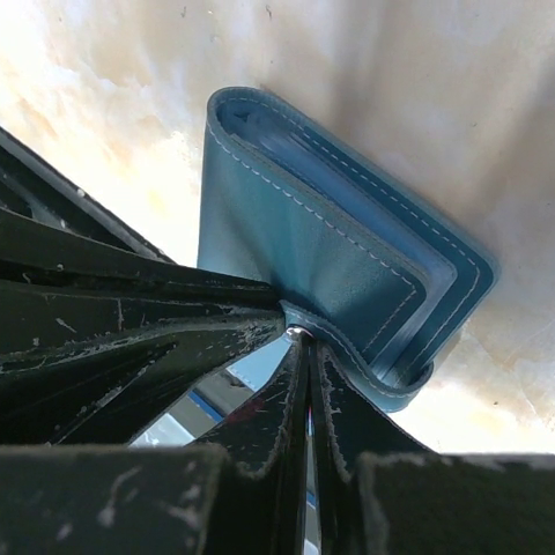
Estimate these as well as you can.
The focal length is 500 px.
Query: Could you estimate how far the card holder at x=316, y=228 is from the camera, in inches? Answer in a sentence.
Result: The card holder at x=316, y=228 is at a depth of 4.8 in.
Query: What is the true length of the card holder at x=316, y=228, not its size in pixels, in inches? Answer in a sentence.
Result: The longest side of the card holder at x=316, y=228 is approximately 3.1 in.
